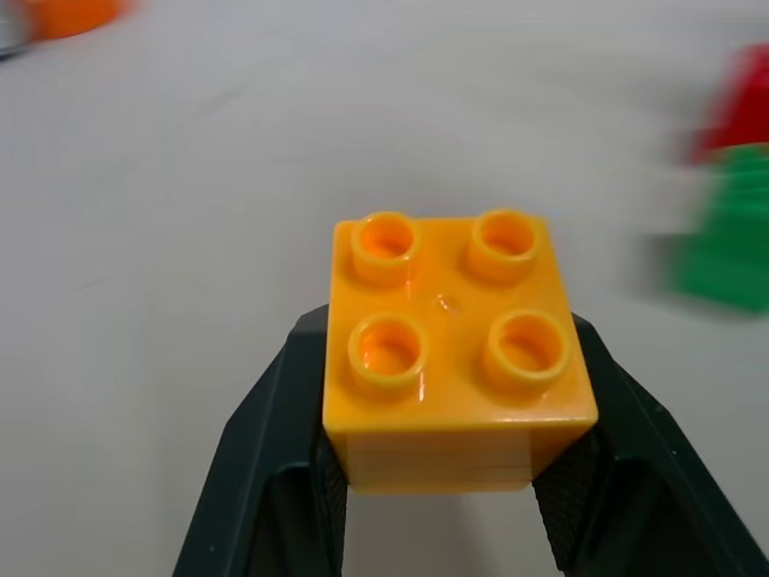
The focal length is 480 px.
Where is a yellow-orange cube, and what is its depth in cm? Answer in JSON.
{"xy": [458, 391], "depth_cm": 6.4}
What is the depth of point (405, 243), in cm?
7.5
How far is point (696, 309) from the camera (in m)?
0.151
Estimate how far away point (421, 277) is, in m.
0.074
